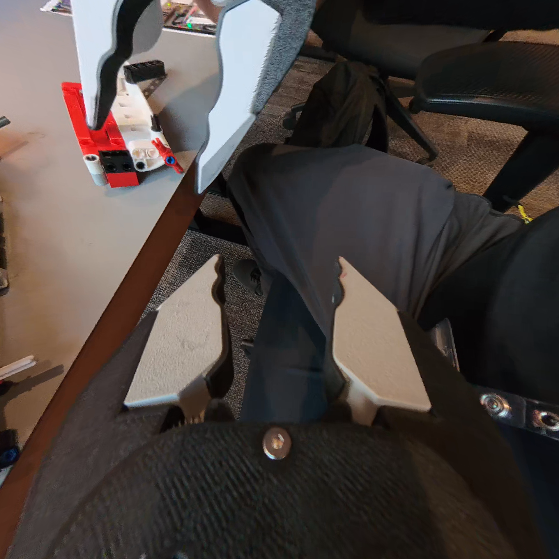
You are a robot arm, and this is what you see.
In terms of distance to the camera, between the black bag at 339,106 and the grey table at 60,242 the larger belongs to the black bag.
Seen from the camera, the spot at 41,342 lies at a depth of 12.1 centimeters.
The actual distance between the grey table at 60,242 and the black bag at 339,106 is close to 68.0 centimeters.
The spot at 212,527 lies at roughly 3.9 centimeters from the camera.
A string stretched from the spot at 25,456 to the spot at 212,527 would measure 12.8 centimeters.
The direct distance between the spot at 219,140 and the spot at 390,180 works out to 19.2 centimeters.
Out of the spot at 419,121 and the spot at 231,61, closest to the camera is the spot at 231,61.
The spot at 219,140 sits 13.9 centimeters from the camera.
